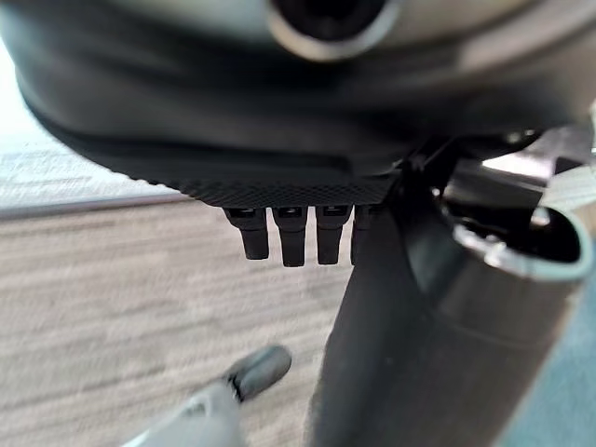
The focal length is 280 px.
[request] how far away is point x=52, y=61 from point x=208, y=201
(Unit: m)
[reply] 0.045 m
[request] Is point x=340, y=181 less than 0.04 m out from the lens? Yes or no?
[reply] no
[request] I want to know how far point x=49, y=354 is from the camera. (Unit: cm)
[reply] 45.3 cm
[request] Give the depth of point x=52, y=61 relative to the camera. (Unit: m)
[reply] 0.044 m
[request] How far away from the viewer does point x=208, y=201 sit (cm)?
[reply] 8.5 cm
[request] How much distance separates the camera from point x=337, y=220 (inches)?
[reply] 5.2 in
